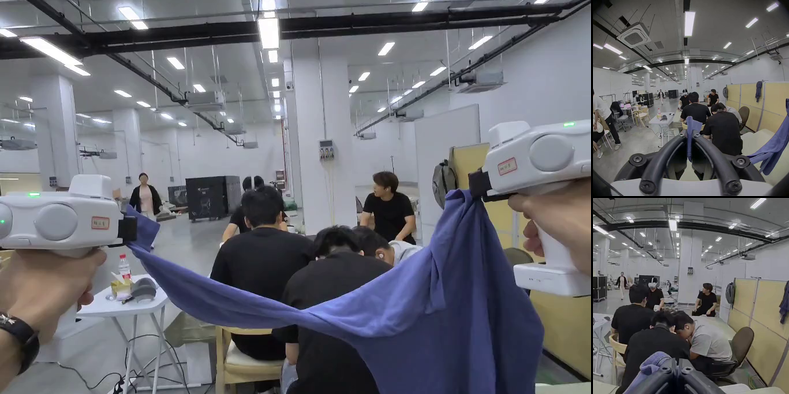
Q: Which of these is closer to the viewer: the point at column 742, row 321 or the point at column 685, row 244?
A: the point at column 742, row 321
Q: Which of these is closer to the viewer: the point at column 601, row 230 or the point at column 660, row 264?
A: the point at column 601, row 230
Q: Which of these is closer to the viewer: the point at column 734, row 277 or the point at column 661, row 264?
A: the point at column 734, row 277
Q: how far is it the point at column 601, row 230 to the point at column 665, row 242
(in m) A rough figure will do.
A: 3.5 meters
Q: what is distance of the point at column 665, row 242 to the camera
(in m) A rough figure will do.
A: 7.3 meters
Q: What's the length of the vector from the point at column 734, row 277 to the point at column 742, row 321 (m)? A rough figure will do.
A: 1.2 meters
